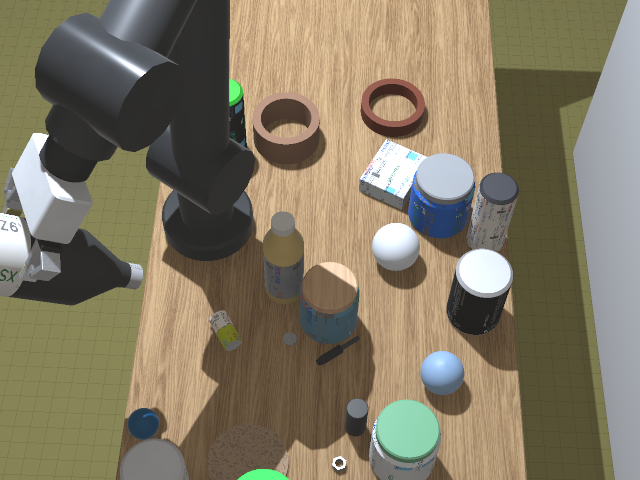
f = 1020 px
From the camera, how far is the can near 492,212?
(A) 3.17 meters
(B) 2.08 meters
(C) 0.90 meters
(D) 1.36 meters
D

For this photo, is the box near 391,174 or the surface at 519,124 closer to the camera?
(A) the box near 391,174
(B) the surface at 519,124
A

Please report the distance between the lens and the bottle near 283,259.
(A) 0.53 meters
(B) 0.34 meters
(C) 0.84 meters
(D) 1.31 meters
D

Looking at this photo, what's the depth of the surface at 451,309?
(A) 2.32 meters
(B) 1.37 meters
B

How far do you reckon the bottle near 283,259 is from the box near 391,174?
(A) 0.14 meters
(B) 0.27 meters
B

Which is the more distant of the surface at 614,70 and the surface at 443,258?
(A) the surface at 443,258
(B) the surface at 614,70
B

